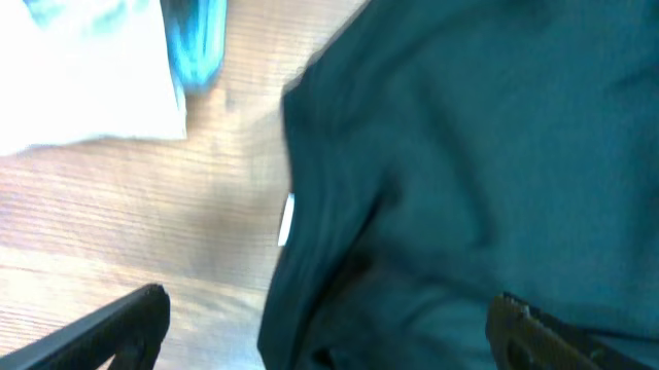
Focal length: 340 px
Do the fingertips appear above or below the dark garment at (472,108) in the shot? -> Below
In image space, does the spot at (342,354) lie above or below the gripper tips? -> Below
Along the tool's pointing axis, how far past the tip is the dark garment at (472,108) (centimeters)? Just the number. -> 14.9
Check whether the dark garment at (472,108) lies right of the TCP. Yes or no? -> Yes
